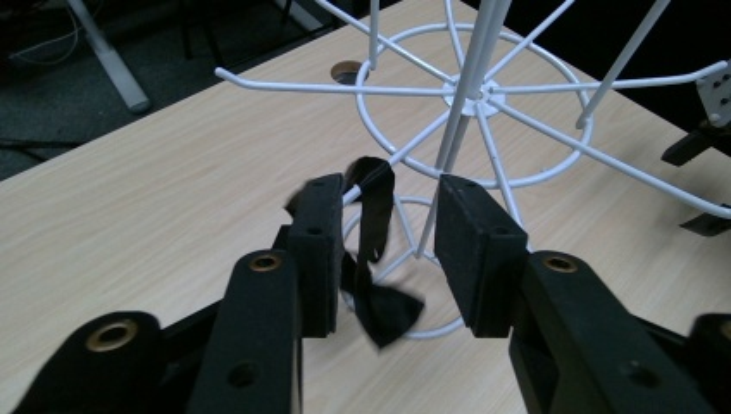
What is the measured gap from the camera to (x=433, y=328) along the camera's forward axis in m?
0.310

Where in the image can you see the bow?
(385, 313)

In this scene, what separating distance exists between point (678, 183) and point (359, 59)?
402 millimetres

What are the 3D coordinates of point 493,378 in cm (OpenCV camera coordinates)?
(10.0, 13.4, 29.1)

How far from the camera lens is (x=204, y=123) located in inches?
16.74

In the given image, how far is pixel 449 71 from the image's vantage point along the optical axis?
491 millimetres

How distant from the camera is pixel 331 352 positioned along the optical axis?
11.66 inches

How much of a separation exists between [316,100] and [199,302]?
0.263 meters

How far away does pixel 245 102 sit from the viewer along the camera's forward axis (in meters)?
0.445

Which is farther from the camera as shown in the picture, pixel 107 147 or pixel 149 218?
pixel 107 147

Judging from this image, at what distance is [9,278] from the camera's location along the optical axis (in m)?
0.319

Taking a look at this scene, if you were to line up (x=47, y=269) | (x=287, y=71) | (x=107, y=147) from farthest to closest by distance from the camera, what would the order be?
(x=287, y=71), (x=107, y=147), (x=47, y=269)

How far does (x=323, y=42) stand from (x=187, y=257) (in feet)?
1.131

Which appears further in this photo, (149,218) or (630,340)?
(149,218)

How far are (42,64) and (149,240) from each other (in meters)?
1.552

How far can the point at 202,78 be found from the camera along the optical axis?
135.5cm

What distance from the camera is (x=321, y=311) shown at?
8.5cm

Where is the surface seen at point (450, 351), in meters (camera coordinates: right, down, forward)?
(0.069, 0.116, 0.301)
